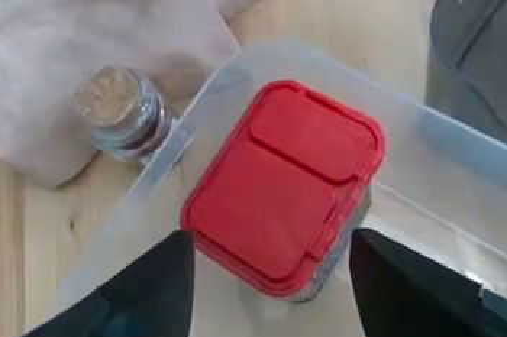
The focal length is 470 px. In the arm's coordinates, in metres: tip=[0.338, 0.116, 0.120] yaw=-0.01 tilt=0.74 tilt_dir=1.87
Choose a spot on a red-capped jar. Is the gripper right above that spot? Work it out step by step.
Red-capped jar: at (277, 204)
Where the gripper would land: (296, 266)
Error right in the picture ≈ -0.005 m
Error up in the picture ≈ 0.019 m
Picture right, in the arm's axes = (cos(yaw), sin(yaw)) = (cos(-0.01), sin(-0.01)) = (1.000, -0.010)
Picture up, in the arm's axes = (-sin(yaw), cos(yaw)) = (0.010, 1.000)
Move = error right × picture right + error up × picture up = -0.005 × (1.000, -0.010) + 0.019 × (0.010, 1.000) = (-0.005, 0.019) m
New position = tip + move = (0.338, 0.116) + (-0.005, 0.019) = (0.333, 0.135) m
Length of the move = √((-0.005)² + 0.019²) = 0.01965 m
Lined up (within 0.02 m)? 0.01965 < 0.02, so yes
